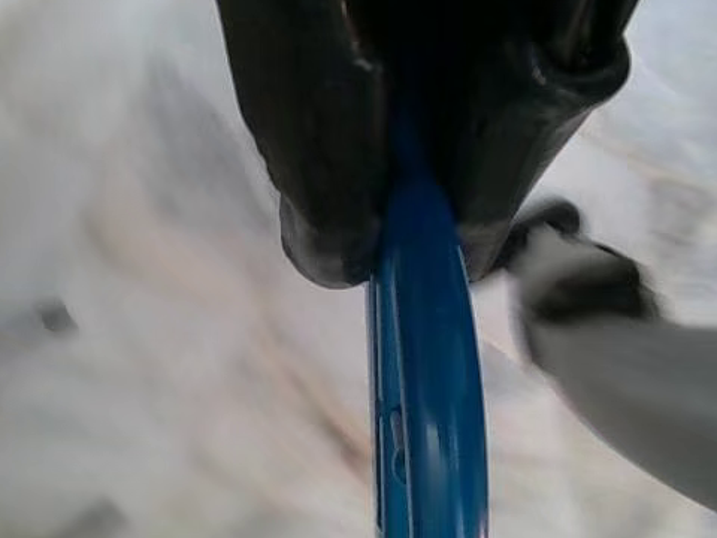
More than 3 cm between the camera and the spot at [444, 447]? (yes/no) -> Yes
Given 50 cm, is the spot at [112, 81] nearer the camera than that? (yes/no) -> No
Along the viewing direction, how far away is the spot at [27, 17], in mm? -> 660 mm
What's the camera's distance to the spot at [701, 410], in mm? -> 216 mm
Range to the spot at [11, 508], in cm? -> 82.7 cm
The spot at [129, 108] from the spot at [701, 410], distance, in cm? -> 66.2 cm
